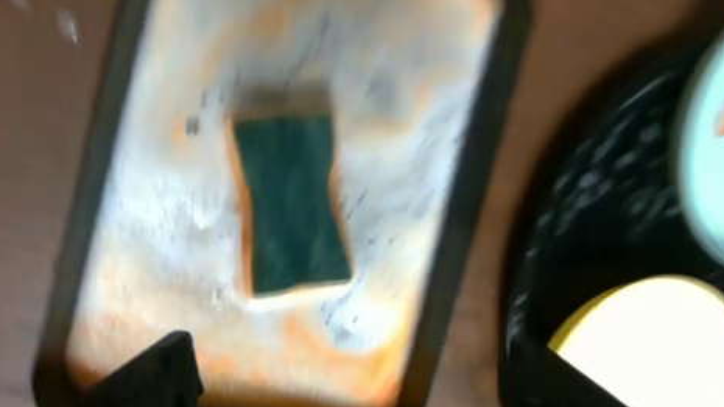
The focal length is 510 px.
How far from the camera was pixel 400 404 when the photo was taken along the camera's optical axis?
0.294 meters

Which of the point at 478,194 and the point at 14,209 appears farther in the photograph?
the point at 478,194

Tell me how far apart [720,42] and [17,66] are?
1.214 ft

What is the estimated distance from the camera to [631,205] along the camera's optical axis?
318 mm

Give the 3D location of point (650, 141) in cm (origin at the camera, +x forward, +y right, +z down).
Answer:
(31.4, 17.8, -3.9)

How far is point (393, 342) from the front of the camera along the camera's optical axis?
28.8 cm

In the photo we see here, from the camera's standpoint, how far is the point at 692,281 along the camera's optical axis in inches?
12.22

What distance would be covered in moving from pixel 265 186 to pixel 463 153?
0.112m

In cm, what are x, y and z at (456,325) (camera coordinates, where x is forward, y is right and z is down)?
(30.7, 5.7, 7.2)

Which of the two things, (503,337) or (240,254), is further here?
(503,337)

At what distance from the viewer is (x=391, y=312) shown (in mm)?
285

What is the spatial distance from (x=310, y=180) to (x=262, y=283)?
0.056 meters

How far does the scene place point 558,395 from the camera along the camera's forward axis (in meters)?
0.073

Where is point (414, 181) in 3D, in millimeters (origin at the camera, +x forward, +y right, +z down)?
(277, 29, -12)

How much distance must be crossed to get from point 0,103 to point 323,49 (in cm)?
15.8

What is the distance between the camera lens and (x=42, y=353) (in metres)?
0.255

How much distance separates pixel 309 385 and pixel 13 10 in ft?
0.789

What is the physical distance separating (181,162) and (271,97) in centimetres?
5.6

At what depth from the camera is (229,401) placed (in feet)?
0.899

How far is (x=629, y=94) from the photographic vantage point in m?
0.303

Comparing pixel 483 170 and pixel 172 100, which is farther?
pixel 483 170
